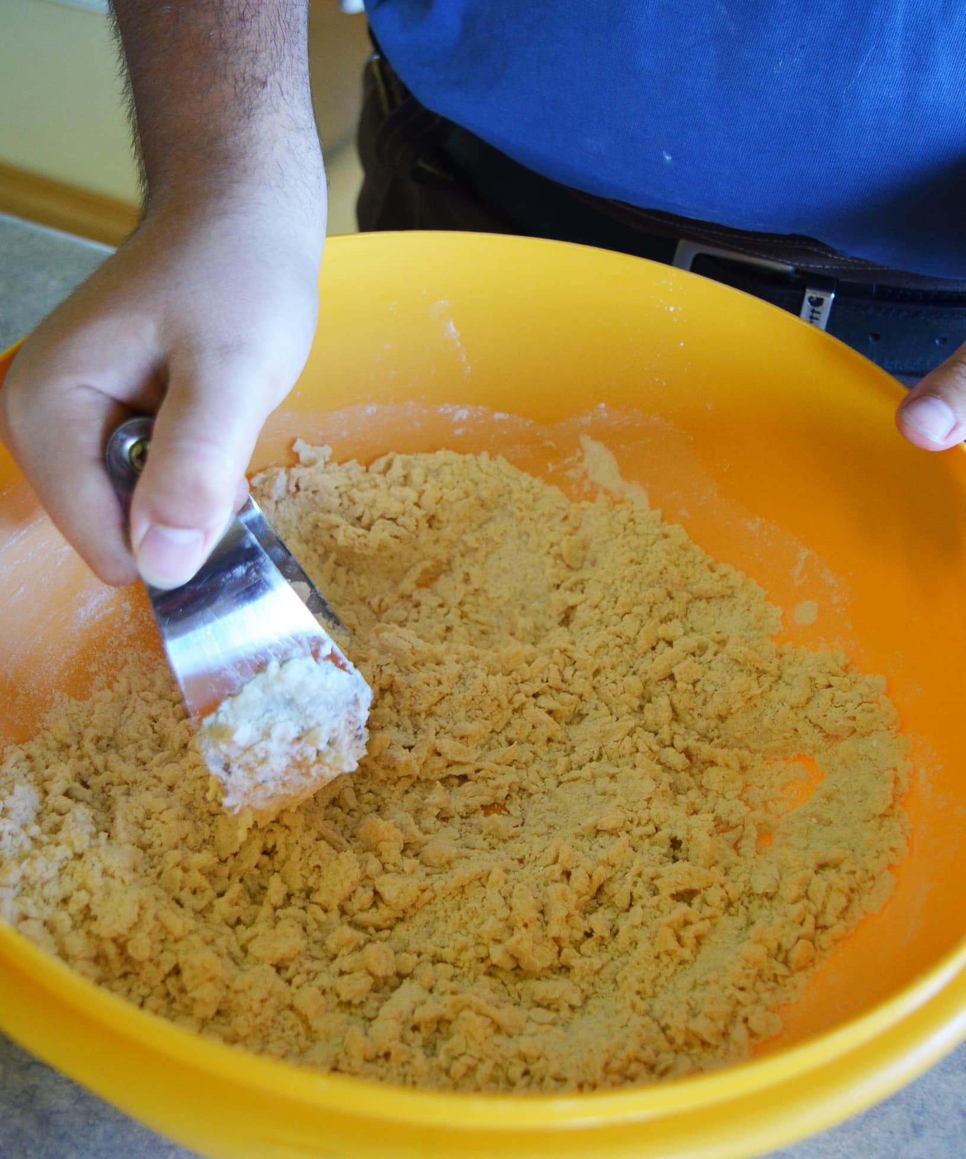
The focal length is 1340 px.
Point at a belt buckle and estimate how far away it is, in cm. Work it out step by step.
Position in the image: (811, 292)
Edges: (677, 243), (831, 303)
Apparent size = sqrt((831 - 677)^2 + (303 - 243)^2) = 165 px
True size ≈ 6.5 cm
Distance from the camera = focal length * true size / apparent size = 1340 * 6.5 / 165 = 52.8 cm
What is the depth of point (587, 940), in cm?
40.7
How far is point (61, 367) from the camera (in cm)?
39.1
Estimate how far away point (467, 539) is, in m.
0.526
